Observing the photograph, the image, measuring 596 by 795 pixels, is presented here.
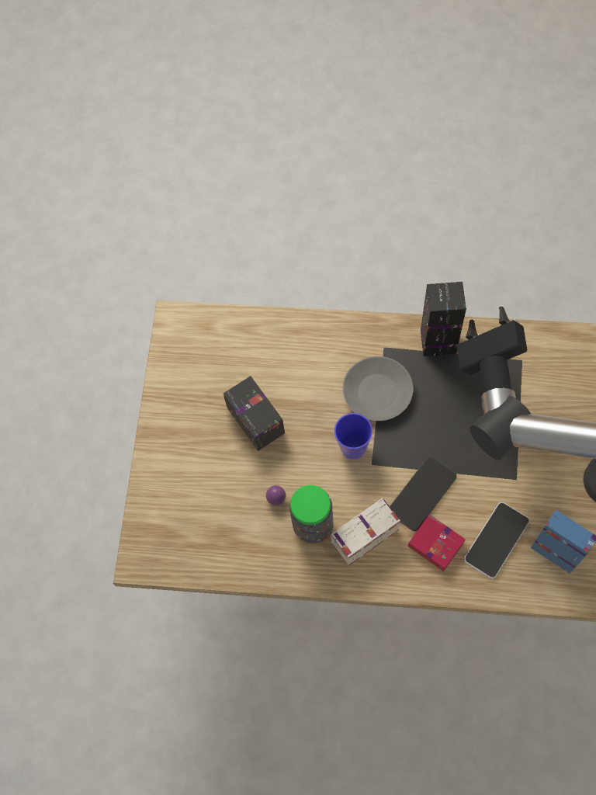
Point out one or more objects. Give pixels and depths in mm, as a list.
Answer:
- box (564,542): 1958 mm
- plate (378,388): 2260 mm

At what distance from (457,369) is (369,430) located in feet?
0.919

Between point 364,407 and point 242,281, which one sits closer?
point 364,407

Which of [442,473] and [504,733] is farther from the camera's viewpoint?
[504,733]

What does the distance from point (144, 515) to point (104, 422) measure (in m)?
1.051

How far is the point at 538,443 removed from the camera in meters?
1.920

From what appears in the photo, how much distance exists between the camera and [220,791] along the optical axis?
274.6cm

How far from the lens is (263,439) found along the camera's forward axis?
2184mm

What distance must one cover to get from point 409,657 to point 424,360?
0.996 m

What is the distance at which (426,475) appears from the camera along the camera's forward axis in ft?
7.127

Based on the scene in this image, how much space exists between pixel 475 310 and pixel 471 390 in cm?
106.3

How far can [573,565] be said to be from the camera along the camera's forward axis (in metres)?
2.030

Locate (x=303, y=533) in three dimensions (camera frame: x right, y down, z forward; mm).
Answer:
(12, 277, 2071)

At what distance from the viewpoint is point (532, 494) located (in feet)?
7.068

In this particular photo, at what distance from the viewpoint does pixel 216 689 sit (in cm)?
284.9

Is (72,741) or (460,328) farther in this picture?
(72,741)

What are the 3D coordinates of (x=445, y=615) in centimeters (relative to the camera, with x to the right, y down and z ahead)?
(42.1, 62.0, 289.7)

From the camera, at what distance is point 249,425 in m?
2.152
